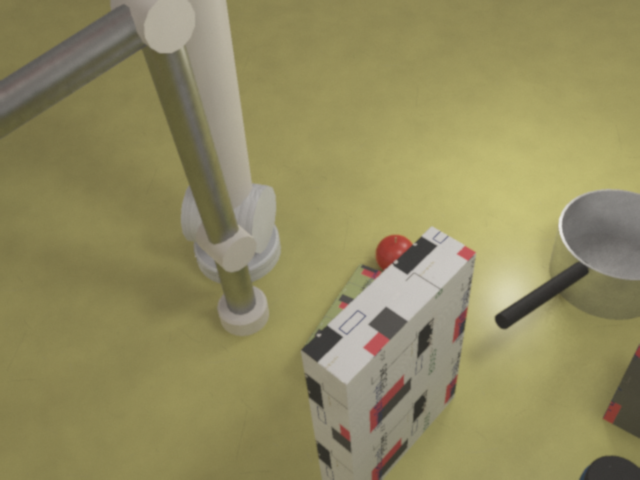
the surface at column 387, row 471 range from camera - 86.8cm.
proximity winner the box seen at column 389, row 360 vs the surface at column 394, row 173 - The box seen at column 389, row 360.
depth to the surface at column 458, row 346 - 83.3cm.
